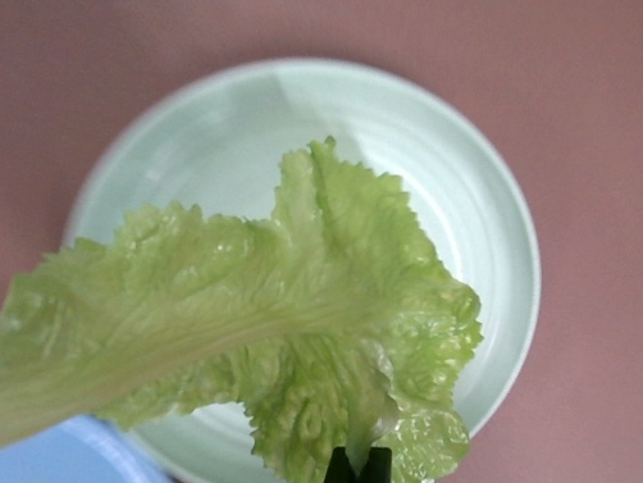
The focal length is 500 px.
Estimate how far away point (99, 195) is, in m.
0.178
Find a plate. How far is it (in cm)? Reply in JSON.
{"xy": [206, 149], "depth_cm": 19.1}
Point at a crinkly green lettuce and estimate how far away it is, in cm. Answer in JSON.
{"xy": [320, 315], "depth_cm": 14.0}
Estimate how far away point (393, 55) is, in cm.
20.7
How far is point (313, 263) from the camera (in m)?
0.139
